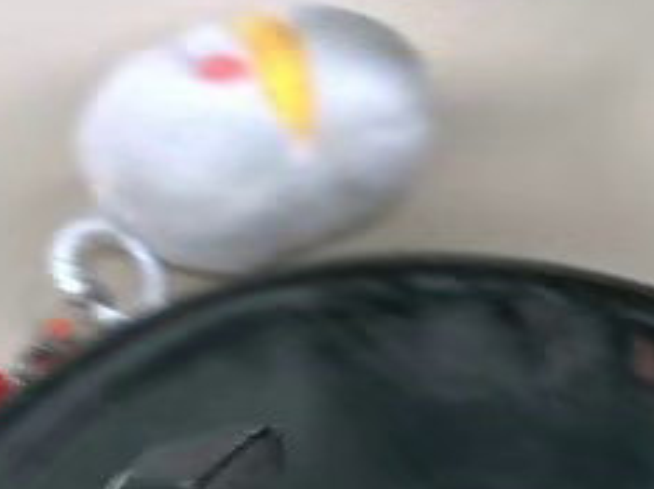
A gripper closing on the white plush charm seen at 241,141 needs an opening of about 0.042 m.
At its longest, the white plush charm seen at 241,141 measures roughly 0.064 m.
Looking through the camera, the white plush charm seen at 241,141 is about 0.192 m away.
